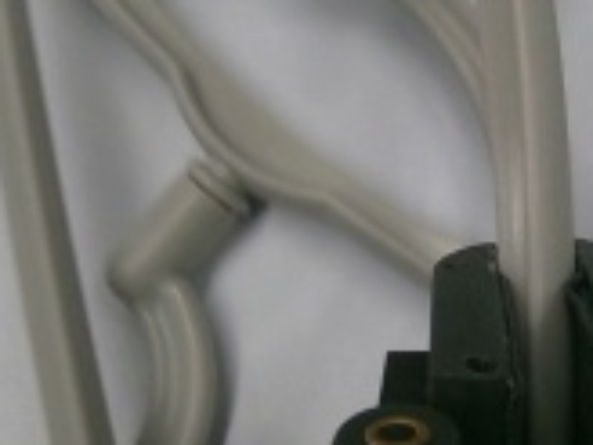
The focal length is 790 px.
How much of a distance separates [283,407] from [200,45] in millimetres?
73

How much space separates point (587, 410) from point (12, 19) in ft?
0.381

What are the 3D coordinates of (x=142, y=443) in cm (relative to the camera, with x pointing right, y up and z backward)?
(-2.6, -3.8, -14.2)

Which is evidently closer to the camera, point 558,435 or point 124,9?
point 558,435

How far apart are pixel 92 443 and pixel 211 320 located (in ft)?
0.099

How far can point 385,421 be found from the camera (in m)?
0.071

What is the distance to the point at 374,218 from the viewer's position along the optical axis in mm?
139

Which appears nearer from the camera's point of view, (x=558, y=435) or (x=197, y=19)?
(x=558, y=435)

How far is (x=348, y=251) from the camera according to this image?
14.4 centimetres

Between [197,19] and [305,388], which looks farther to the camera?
[197,19]

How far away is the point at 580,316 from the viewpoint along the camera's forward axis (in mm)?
84

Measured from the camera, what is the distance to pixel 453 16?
5.10 inches

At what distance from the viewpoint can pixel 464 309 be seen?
86mm

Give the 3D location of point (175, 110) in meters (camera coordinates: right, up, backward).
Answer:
(-0.023, 0.022, -0.162)

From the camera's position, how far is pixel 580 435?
0.267 feet

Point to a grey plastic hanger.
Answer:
(529, 171)

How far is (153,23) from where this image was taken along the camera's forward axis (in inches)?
6.32

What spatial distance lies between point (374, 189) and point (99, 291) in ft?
0.181
